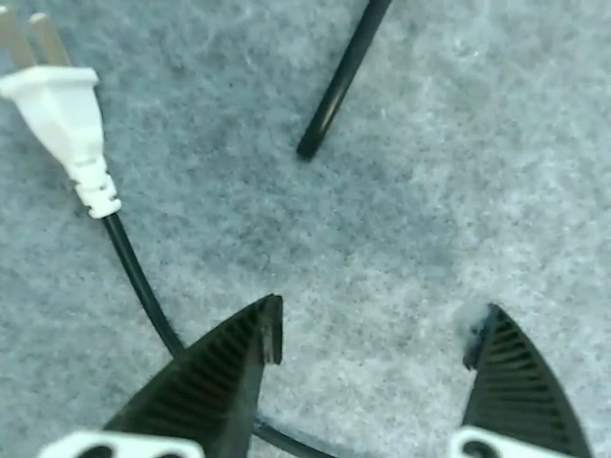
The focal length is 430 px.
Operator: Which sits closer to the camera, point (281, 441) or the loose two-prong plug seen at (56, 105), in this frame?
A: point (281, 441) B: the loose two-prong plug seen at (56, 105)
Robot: B: the loose two-prong plug seen at (56, 105)
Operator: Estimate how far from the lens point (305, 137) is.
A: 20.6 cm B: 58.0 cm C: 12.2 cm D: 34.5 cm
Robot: C: 12.2 cm
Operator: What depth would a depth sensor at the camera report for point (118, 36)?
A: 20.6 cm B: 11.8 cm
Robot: B: 11.8 cm
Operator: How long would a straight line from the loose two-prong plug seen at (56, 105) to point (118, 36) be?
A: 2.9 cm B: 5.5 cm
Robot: A: 2.9 cm
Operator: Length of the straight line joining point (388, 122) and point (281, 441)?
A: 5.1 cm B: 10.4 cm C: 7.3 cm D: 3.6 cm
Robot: B: 10.4 cm
